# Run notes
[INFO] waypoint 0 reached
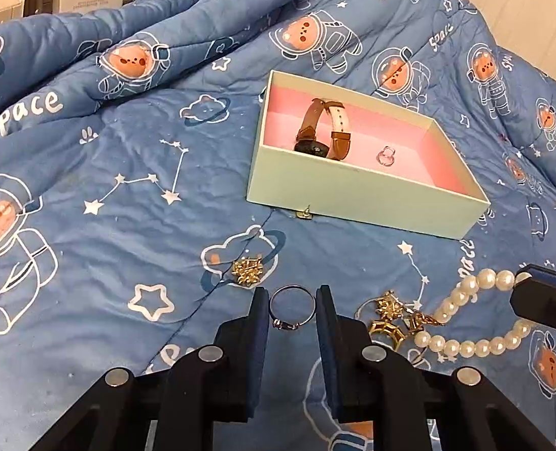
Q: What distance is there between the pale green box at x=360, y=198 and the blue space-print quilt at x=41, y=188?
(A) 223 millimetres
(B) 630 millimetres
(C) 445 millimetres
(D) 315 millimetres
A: A
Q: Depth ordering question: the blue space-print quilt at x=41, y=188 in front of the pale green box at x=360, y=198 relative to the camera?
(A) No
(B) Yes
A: B
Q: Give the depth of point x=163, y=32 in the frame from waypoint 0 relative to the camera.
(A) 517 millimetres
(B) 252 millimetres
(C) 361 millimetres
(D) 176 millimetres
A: B
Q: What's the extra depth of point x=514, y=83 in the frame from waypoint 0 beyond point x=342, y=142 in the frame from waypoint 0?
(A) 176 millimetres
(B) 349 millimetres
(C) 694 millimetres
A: A
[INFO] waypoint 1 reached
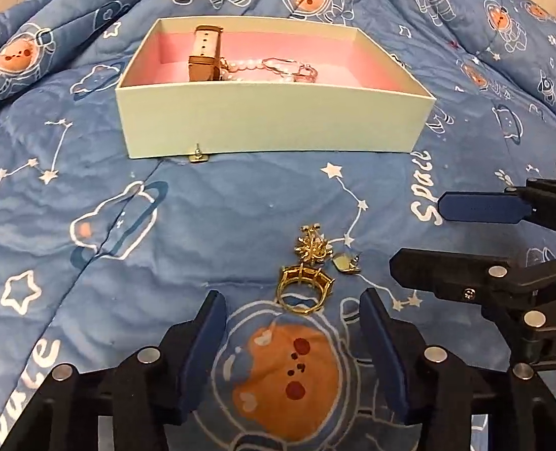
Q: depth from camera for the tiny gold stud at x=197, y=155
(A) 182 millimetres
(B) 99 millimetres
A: A
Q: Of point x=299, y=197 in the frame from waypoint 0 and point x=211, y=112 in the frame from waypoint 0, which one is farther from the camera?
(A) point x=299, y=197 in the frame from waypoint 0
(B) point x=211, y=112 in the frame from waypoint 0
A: B
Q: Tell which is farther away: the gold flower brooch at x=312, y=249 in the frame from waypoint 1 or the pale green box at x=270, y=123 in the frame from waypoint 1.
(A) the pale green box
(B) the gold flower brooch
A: A
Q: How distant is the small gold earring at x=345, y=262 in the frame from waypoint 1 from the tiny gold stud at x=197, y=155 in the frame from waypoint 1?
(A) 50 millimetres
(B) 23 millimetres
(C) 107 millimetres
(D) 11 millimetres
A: C
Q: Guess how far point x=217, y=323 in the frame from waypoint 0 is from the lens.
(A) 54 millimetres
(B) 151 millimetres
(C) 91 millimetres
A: B
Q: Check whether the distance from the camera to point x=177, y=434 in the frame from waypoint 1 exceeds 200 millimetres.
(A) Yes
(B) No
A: B
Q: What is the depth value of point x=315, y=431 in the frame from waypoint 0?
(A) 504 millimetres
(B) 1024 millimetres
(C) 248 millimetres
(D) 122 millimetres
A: D
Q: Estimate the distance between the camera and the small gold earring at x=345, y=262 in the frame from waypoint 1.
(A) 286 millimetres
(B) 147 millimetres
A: B
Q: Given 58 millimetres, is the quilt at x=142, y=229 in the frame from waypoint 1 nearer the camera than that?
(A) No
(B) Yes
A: A
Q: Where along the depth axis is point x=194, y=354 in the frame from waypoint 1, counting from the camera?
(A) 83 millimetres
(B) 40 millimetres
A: A
